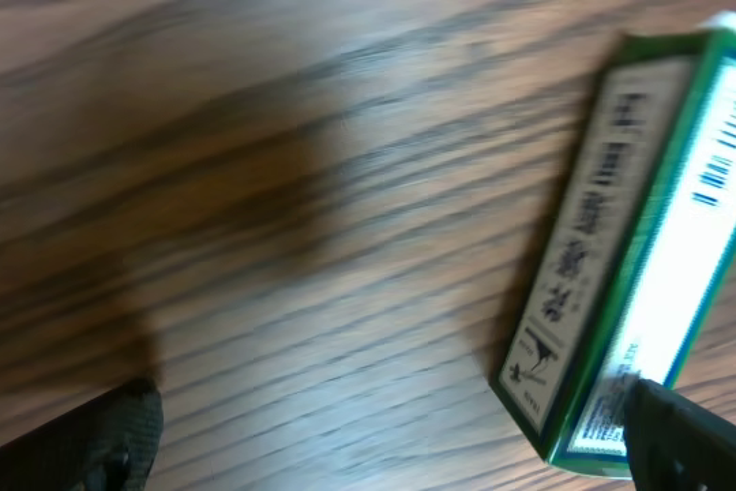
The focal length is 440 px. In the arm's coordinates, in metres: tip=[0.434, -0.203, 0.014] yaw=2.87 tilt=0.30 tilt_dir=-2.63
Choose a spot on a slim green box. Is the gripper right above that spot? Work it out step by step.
Slim green box: pixel (706, 90)
Spot straight below the gripper: (365, 359)
Error right in the image ≈ 0.059 m
Error up in the image ≈ 0.065 m
Image right, in the arm's axes = (cos(yaw), sin(yaw)) = (cos(2.87), sin(2.87)) = (-0.963, 0.268)
Image up, in the arm's axes = (-sin(yaw), cos(yaw)) = (-0.268, -0.963)
Move = error right * image right + error up * image up = 0.059 * (-0.963, 0.268) + 0.065 * (-0.268, -0.963) = (-0.074, -0.047) m
Goal = tip + move = (0.434, -0.203) + (-0.074, -0.047) = (0.360, -0.250) m
Length of the move = sqrt((-0.074)^2 + (-0.047)^2) = 0.088 m
Lined up (within 0.02 m)? 0.088 >= 0.02, so no
